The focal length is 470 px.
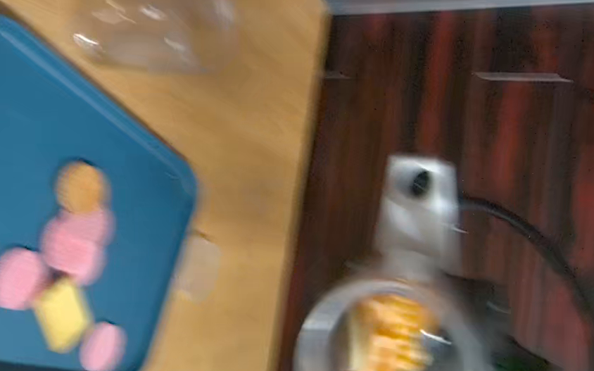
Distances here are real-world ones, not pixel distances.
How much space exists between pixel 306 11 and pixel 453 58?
247 mm

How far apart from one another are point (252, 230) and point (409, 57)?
38.6cm

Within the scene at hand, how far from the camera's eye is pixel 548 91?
75.0cm

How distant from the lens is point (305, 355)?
186 millimetres

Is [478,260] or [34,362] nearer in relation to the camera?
[34,362]

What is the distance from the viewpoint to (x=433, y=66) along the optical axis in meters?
0.810

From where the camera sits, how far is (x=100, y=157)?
0.403 metres

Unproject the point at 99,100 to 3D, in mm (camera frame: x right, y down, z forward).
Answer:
(-172, -69, 389)

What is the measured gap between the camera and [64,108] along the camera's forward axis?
1.185 feet

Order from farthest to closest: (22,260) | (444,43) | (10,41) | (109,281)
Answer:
(444,43) → (109,281) → (22,260) → (10,41)

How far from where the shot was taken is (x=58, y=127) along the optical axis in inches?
14.17

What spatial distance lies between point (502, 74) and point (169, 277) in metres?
0.579

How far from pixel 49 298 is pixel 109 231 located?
0.269 ft

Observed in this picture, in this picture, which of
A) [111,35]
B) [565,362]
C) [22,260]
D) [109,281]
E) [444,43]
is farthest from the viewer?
[444,43]

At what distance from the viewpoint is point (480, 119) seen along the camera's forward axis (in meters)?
0.777

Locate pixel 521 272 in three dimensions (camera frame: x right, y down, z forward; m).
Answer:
(0.313, 0.114, 0.736)

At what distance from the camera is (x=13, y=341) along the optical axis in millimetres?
345

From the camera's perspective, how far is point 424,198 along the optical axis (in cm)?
32.3

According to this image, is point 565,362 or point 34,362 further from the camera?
point 565,362

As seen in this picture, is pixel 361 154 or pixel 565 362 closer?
pixel 565 362

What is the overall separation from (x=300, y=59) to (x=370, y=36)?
14.8 cm

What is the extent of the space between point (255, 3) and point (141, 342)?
42.6 centimetres

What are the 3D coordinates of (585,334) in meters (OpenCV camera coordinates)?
(0.377, 0.183, 0.700)
